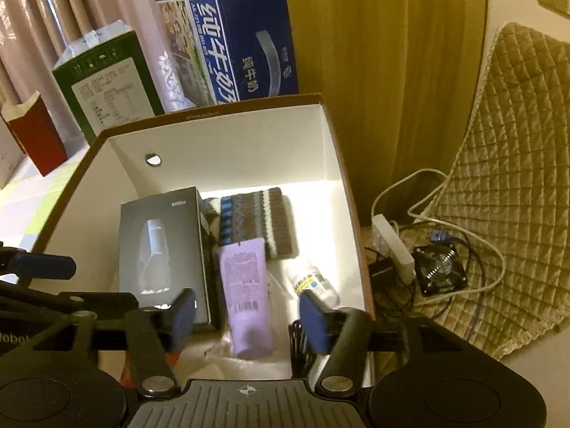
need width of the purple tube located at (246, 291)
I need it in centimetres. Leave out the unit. 3.4
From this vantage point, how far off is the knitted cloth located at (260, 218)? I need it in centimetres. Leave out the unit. 30.7
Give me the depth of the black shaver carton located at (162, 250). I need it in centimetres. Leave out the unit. 25.2
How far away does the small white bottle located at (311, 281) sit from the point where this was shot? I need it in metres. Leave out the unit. 0.245
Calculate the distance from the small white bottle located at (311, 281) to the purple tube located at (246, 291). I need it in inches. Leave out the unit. 2.2
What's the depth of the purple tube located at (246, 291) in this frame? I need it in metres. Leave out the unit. 0.233
